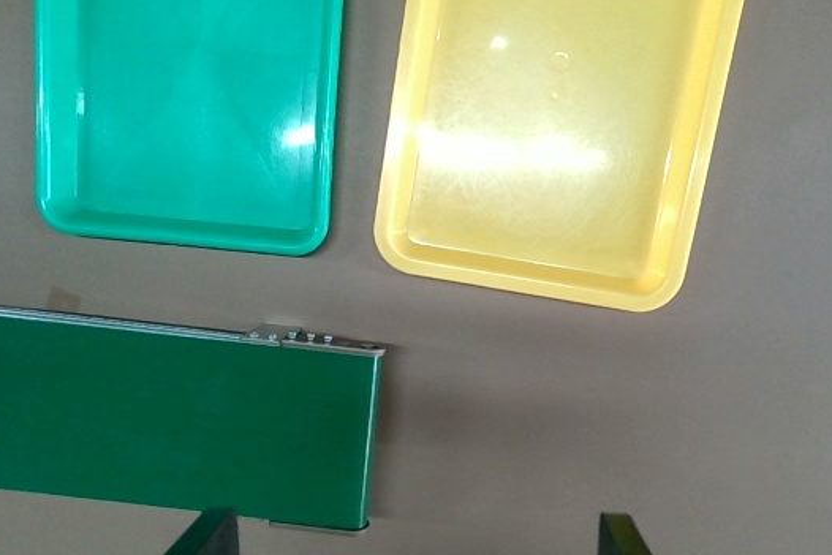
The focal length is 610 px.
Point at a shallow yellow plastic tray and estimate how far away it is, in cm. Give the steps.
Pixel: (567, 48)
Edges: (397, 72), (715, 120)
Span in the image = √((715 − 397)² + (120 − 72)²) = 322 px
Actual span ≈ 26.1 cm
Distance = focal length × actual span ÷ span in the image = 610 × 26.1 ÷ 322 = 49.4 cm
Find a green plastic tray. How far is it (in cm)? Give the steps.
Pixel: (187, 37)
Edges: (37, 88), (336, 88)
Span in the image = 336 − 37 = 299 px
Actual span ≈ 25.2 cm
Distance = focal length × actual span ÷ span in the image = 610 × 25.2 ÷ 299 = 51.4 cm
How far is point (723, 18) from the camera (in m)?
0.484
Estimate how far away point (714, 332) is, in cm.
54.9
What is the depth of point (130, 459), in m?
0.502
